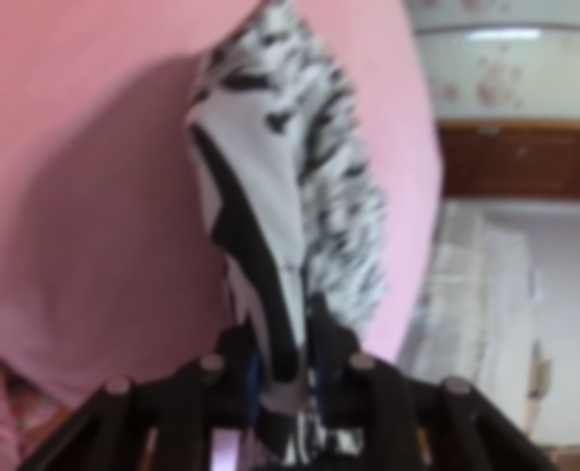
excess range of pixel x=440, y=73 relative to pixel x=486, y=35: 0.38 m.
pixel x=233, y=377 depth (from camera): 0.08 m.
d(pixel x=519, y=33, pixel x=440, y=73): 0.77 m.
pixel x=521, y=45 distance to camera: 1.48 m.
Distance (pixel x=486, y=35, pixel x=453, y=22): 0.27 m.
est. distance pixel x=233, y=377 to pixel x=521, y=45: 2.64 m.
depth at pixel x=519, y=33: 1.43 m.
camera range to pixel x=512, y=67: 1.63 m.
